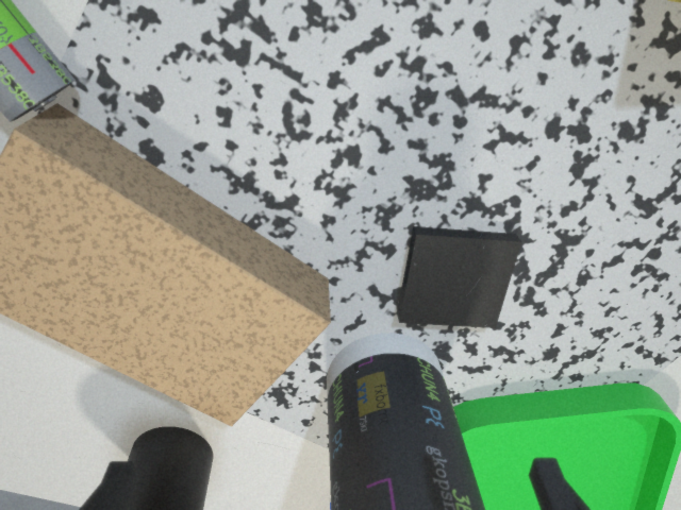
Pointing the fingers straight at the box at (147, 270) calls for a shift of 6.8 centimeters left and 0.4 centimeters up.
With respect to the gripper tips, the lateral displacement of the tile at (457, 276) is 5.4 centimeters right.
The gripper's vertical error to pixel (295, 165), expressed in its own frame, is 2.9 centimeters up.
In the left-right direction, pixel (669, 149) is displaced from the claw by 13.8 centimeters right.
